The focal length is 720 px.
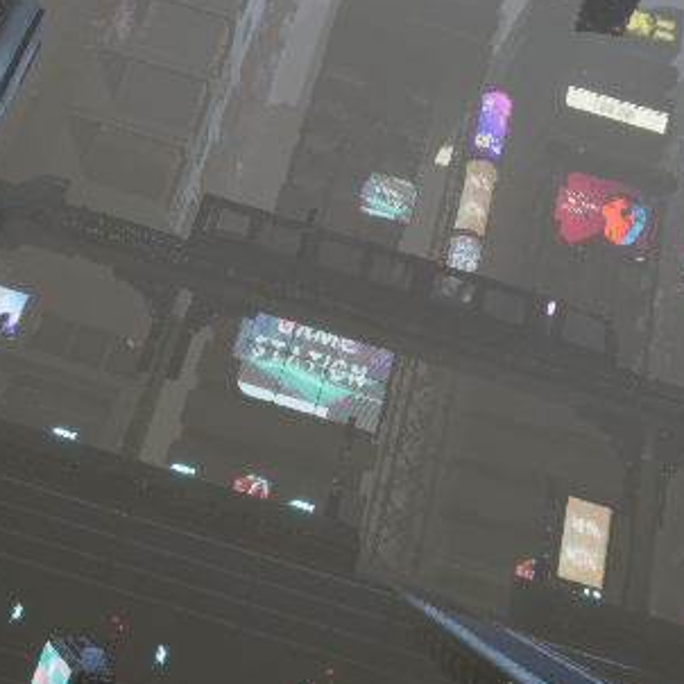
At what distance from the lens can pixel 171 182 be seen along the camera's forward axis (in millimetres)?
53687

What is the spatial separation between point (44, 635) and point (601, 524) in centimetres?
3138

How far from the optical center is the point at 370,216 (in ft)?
161

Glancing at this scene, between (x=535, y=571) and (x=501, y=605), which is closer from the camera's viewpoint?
(x=535, y=571)

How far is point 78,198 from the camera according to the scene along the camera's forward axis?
5014cm

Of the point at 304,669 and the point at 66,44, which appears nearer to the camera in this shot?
the point at 304,669

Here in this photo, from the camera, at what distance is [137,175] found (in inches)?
2031

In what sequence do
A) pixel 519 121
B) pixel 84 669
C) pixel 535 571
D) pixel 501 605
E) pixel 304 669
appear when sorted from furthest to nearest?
pixel 519 121 > pixel 501 605 > pixel 535 571 > pixel 304 669 > pixel 84 669

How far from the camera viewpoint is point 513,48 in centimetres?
5554

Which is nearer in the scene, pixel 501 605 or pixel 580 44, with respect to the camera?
pixel 501 605

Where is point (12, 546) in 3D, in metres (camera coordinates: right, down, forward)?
(-13.93, 8.27, 32.14)

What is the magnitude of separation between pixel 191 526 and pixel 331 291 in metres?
12.6

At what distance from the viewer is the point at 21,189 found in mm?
30742

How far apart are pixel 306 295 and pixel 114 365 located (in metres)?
18.8

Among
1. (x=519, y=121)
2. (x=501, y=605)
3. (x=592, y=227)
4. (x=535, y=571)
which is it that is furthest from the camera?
(x=519, y=121)

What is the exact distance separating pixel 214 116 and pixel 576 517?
1588 inches

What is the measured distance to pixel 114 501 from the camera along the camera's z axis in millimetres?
33478

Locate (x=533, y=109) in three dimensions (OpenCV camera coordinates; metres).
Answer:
(14.64, -17.98, 53.70)

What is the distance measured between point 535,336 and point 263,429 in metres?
17.2

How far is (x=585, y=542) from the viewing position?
47.8 meters

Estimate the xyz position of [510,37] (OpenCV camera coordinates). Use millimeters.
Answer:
(14154, -25658, 57581)

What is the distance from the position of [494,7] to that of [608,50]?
9212 mm

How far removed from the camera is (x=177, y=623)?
1283 inches
